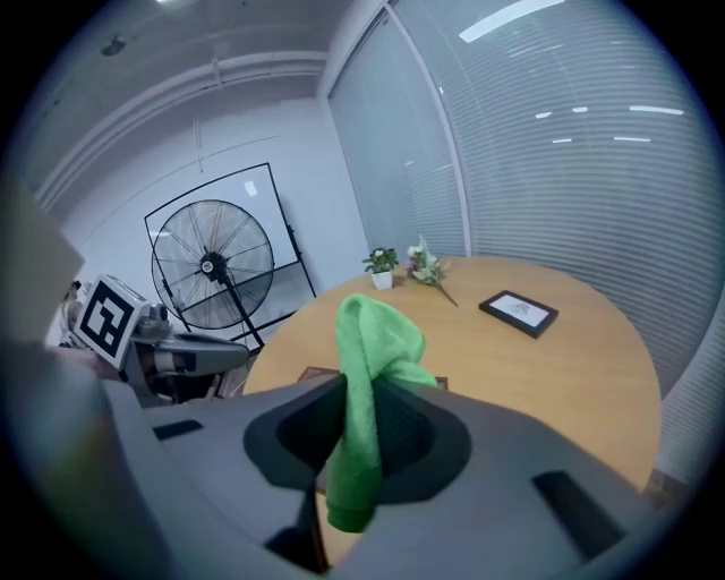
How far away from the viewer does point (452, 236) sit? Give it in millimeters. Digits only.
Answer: 828
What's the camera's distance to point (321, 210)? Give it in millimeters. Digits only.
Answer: 1519
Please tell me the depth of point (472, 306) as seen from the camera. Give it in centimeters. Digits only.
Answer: 38.5
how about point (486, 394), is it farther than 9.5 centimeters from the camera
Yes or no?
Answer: yes
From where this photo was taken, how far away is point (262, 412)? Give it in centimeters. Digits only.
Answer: 5.3
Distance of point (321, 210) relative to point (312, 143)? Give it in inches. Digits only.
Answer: 27.9
